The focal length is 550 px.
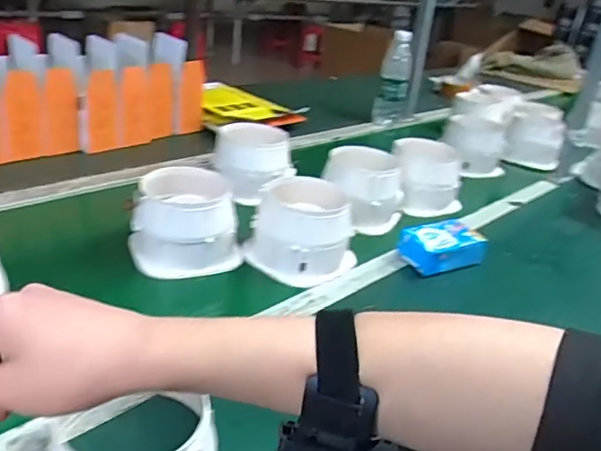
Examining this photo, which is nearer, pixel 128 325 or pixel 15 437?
pixel 128 325

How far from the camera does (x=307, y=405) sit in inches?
10.57

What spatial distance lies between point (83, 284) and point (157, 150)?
0.41m

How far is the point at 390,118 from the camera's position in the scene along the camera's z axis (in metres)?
1.39

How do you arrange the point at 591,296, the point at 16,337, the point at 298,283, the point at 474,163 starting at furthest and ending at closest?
the point at 474,163 → the point at 591,296 → the point at 298,283 → the point at 16,337

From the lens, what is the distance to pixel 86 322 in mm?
281

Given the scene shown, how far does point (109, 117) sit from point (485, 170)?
0.74 m

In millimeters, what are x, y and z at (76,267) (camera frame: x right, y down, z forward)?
(-338, 63, 827)

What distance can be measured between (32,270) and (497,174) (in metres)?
0.91

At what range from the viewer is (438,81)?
5.917 ft

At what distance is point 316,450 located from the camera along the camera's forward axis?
295mm

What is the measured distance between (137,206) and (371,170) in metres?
0.36

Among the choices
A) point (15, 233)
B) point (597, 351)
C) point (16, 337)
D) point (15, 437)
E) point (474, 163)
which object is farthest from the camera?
point (474, 163)

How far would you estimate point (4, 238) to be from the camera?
0.96m

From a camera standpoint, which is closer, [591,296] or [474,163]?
[591,296]

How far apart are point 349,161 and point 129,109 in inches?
16.58

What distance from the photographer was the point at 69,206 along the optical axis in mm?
1005

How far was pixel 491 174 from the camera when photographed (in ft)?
3.84

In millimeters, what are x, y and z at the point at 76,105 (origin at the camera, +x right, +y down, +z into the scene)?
(-376, -202, 921)

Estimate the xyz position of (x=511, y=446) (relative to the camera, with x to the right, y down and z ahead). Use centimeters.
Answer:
(9.6, 10.0, 24.9)

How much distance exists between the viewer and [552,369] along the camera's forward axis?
245 mm

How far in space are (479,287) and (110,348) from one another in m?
0.60

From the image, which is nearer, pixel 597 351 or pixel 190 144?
pixel 597 351
